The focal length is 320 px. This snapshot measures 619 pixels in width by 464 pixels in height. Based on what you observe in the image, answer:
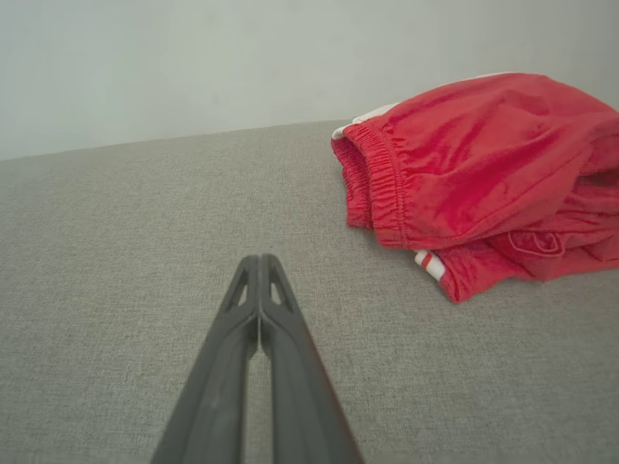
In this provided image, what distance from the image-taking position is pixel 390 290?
0.193 m

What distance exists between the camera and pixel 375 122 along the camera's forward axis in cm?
24.0

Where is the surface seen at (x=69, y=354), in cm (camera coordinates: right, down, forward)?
(-14.0, 7.2, 16.2)

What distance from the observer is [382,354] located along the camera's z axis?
165mm

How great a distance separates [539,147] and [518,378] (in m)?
0.123

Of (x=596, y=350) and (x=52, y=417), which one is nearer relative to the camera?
(x=52, y=417)

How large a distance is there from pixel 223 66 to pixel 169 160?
0.872ft

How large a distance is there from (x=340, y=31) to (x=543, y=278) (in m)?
0.474

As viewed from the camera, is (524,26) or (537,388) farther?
(524,26)

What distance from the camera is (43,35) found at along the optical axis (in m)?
0.466

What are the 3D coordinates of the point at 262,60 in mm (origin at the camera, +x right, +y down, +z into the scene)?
(-78, -280, 526)

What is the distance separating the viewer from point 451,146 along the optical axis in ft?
0.668

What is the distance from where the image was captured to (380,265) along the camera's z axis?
0.207m

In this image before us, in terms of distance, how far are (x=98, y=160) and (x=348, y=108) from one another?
1.354ft

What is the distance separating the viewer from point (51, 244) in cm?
23.0

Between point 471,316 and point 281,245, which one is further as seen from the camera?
point 281,245

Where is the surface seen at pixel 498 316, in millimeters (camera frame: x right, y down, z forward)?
(103, 46, 181)

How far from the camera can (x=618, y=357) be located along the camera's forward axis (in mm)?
162

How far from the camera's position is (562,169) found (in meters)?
0.175

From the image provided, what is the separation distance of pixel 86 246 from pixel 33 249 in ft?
0.157

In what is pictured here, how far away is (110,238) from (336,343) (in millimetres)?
193

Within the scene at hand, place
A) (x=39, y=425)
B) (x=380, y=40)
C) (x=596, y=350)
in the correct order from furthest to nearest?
(x=380, y=40), (x=596, y=350), (x=39, y=425)

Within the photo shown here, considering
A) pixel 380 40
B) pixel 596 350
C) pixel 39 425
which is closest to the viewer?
pixel 39 425
